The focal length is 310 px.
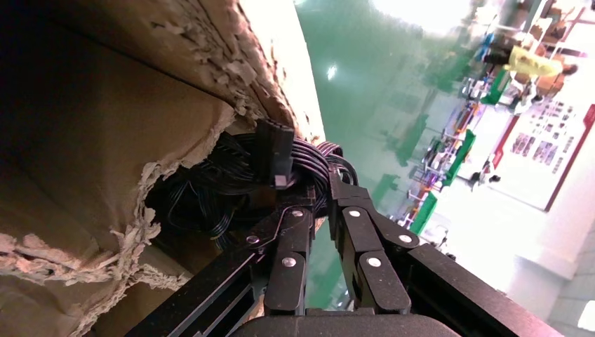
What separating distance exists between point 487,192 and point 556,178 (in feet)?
3.803

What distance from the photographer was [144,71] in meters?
0.148

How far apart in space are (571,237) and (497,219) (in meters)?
1.254

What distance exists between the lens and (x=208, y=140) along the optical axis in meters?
0.126

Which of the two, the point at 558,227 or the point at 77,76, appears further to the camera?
the point at 558,227

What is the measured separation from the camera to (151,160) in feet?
0.422

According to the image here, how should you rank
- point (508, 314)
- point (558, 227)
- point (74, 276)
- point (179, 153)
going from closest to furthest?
point (508, 314) < point (74, 276) < point (179, 153) < point (558, 227)

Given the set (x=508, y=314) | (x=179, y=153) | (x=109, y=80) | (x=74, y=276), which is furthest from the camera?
(x=109, y=80)

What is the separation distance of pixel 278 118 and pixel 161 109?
56 millimetres

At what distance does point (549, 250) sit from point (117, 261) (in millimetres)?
7638

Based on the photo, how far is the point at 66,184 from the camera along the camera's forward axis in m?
0.138

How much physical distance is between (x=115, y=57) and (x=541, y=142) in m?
7.356

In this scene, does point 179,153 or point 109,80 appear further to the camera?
point 109,80

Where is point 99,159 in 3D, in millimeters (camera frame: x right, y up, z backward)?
(-90, 5, -137)

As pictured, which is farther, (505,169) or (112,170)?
(505,169)

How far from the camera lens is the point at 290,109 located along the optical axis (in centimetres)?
12.0

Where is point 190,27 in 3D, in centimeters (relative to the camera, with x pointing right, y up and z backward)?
(-3.0, 4.0, -8.4)

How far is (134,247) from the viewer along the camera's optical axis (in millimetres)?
118

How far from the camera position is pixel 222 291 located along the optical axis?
8.4 centimetres

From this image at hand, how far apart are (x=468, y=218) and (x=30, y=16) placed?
7.133m

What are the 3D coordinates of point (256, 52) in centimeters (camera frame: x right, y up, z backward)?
(-1.3, 3.6, -9.2)

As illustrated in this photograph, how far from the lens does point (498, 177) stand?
237.47 inches

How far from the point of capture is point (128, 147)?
0.135 metres
